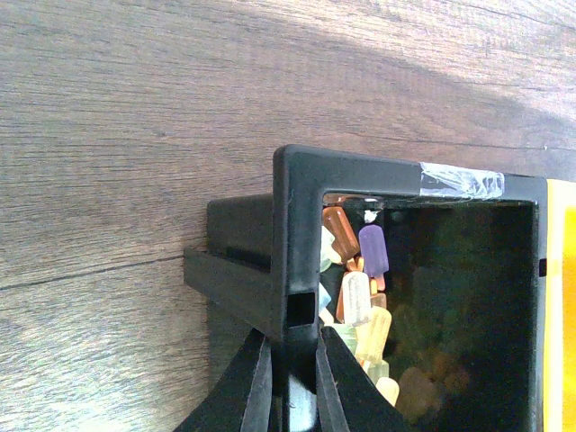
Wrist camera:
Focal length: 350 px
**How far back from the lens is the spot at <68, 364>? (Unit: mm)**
120 mm.

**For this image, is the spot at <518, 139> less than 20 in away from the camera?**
Yes.

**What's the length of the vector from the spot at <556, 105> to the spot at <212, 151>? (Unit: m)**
0.330 m.

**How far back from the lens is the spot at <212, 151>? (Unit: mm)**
146 mm.

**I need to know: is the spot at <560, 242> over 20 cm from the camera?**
No.

